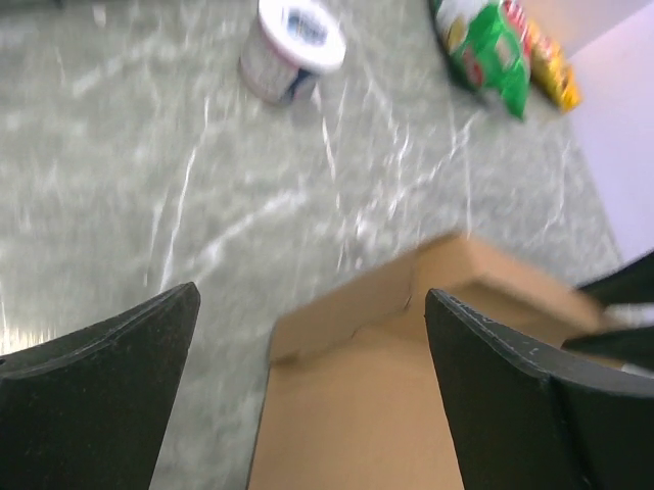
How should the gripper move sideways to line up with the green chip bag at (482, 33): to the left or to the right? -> right
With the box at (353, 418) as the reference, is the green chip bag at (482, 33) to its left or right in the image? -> right
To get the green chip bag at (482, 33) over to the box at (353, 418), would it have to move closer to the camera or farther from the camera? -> closer
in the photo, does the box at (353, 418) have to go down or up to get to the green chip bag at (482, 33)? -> up
